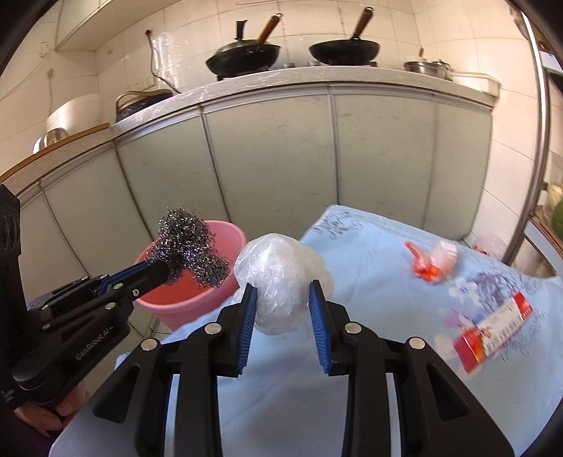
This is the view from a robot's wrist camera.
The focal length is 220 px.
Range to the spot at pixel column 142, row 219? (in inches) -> 29.9
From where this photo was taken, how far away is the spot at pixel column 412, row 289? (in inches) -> 9.0
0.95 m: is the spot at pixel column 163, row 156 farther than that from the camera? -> Nope
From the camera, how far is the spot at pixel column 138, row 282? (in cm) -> 12.3
